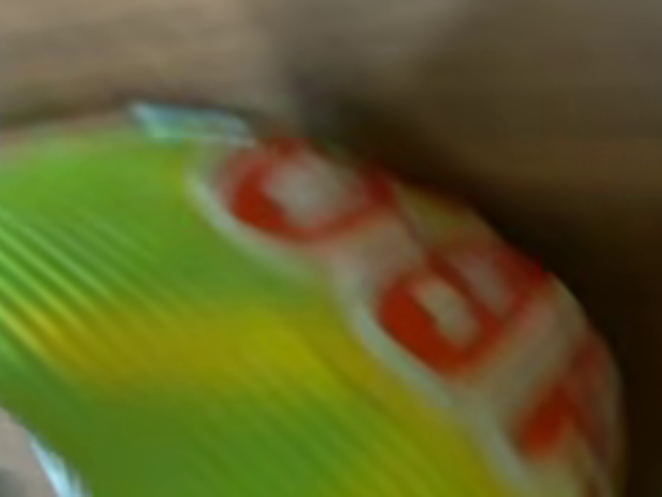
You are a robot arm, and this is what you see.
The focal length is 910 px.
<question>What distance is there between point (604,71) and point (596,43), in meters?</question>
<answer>0.003 m</answer>
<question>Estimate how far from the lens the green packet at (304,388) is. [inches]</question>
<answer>3.2 in</answer>
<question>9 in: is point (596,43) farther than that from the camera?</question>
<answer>no</answer>
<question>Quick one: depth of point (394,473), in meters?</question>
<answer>0.079 m</answer>
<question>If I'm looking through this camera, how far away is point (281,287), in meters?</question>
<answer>0.086 m</answer>
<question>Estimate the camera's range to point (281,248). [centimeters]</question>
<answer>9.0 cm</answer>
